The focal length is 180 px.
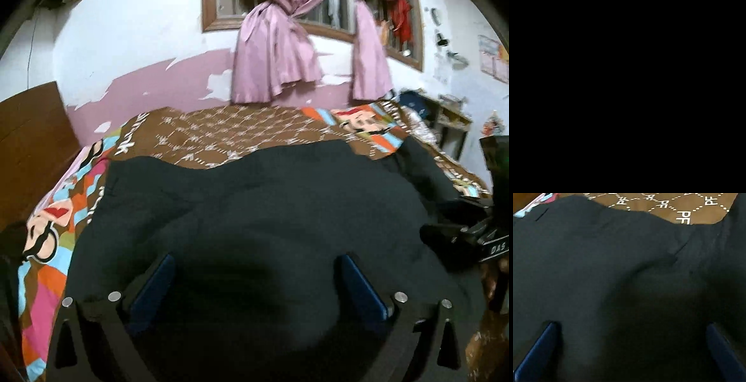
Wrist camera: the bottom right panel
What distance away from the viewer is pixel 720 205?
293 mm

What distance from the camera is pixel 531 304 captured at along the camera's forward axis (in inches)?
5.00

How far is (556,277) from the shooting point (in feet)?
0.45

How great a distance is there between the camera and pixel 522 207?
919 mm

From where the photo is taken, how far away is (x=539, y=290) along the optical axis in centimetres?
13.2

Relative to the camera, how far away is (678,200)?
1.149ft
